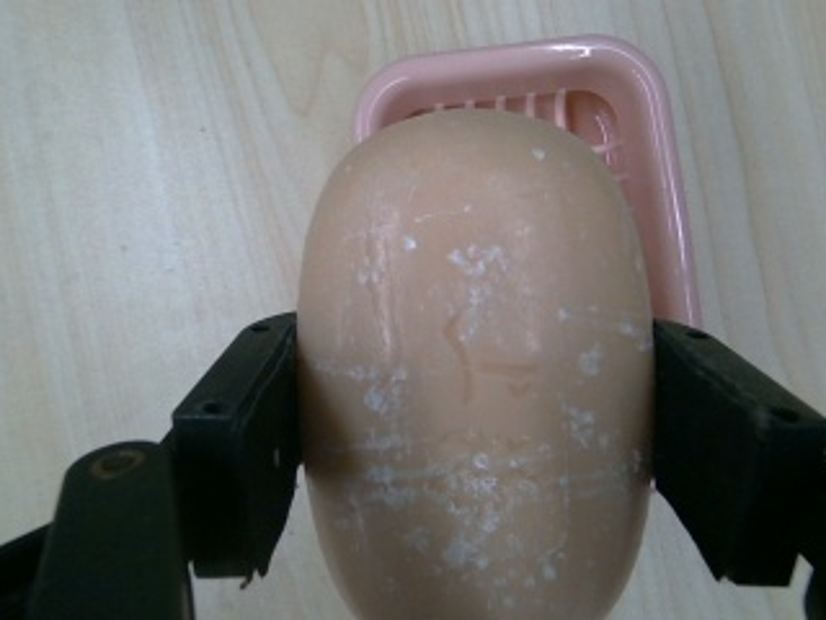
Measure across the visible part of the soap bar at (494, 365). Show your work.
Actual span ≈ 5.1 cm
Edge pixels: (300, 365), (651, 365)
Span in the image = 651 − 300 = 351 px
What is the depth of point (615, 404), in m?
0.077
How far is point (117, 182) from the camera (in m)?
0.181
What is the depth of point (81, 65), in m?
0.181
